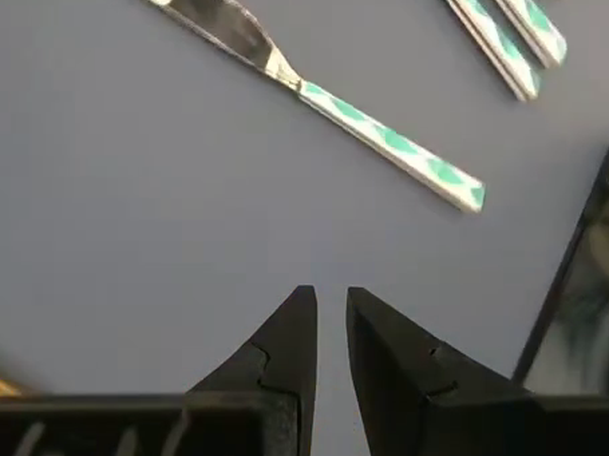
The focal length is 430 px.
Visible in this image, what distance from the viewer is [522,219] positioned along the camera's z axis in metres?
0.281

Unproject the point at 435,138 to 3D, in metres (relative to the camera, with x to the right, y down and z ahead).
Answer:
(0.069, -0.047, 0.230)

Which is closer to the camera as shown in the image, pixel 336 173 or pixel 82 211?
pixel 82 211

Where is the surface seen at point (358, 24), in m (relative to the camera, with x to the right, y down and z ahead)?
(0.024, -0.092, 0.196)

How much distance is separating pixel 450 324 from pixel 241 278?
141mm

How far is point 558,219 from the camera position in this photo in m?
0.302

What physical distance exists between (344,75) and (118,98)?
98 millimetres

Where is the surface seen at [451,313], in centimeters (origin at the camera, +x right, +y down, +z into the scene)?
(8.7, 5.1, 26.0)

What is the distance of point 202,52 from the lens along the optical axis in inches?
6.40

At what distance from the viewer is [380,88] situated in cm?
20.7

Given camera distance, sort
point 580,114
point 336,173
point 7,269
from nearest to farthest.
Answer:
point 7,269
point 336,173
point 580,114

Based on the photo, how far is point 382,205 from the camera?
0.219 meters

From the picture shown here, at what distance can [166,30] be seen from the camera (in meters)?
0.155

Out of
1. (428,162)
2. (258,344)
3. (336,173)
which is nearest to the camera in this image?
(258,344)

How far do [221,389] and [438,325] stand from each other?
8.64 inches

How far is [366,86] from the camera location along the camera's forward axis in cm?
20.3

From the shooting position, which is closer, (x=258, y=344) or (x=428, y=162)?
(x=258, y=344)

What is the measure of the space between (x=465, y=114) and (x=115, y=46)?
179 millimetres

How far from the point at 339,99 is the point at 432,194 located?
0.079 meters

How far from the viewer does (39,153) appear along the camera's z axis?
14.0 cm

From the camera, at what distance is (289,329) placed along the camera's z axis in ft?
0.260

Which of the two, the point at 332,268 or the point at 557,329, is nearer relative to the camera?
the point at 332,268
